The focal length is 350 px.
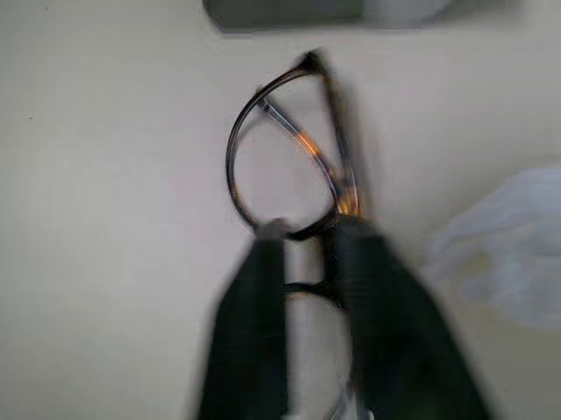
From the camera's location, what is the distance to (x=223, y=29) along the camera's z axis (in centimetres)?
14.1

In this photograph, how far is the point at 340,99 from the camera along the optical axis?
13.6 centimetres

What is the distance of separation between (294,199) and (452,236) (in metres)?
0.055

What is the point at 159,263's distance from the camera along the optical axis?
12.3cm

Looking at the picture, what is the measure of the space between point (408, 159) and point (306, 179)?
0.040 meters

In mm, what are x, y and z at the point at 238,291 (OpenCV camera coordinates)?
(-8, 17, 71)

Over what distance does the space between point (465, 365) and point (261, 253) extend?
0.045 meters

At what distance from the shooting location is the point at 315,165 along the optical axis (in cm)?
13.1

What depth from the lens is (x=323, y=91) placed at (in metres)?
0.136

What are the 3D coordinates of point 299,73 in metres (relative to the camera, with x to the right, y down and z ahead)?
(0.008, -0.053, 0.137)

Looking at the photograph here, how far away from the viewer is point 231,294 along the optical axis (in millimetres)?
72

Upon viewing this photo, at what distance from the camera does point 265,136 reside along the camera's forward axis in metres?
0.133

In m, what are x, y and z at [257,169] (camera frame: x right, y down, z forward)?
(-0.008, -0.015, 0.131)

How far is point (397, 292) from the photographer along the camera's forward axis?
0.223 ft

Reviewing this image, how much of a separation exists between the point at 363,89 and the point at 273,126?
0.126 feet

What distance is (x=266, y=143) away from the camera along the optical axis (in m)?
0.133

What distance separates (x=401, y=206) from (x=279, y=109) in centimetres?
5.9
